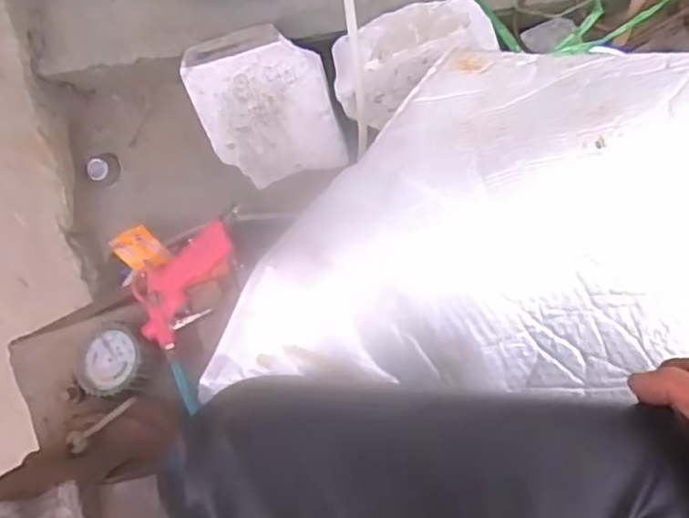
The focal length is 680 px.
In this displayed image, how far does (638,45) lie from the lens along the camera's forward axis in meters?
1.253

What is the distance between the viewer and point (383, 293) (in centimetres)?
61.7

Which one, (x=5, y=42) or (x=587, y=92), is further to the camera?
(x=5, y=42)

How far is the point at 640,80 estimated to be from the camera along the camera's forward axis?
2.065 feet

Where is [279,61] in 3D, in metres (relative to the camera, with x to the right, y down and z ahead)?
(-0.096, -0.289, 1.003)

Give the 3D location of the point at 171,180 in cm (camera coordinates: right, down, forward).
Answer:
(-31.6, -14.4, 125.1)

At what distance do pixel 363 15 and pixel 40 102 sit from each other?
54.1cm

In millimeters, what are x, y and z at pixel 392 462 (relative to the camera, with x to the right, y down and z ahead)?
(22, 94, 316)

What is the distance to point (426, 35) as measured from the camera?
37.88 inches

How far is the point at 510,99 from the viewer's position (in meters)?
0.681

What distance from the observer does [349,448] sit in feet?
1.076

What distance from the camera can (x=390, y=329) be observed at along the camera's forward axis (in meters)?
0.619

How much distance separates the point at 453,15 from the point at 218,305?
55.1 cm

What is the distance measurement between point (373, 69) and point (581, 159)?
48.8cm

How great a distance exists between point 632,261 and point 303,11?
685 mm

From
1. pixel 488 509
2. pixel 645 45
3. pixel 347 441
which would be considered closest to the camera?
pixel 488 509

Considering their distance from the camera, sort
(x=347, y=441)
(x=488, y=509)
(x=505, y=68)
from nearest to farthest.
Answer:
(x=488, y=509) < (x=347, y=441) < (x=505, y=68)

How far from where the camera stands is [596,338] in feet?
1.917

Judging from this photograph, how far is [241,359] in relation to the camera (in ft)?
2.049

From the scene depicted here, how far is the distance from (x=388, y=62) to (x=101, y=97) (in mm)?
524

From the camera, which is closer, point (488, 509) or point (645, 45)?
point (488, 509)

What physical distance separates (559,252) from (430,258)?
11.0 cm

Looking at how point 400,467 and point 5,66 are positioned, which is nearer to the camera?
point 400,467
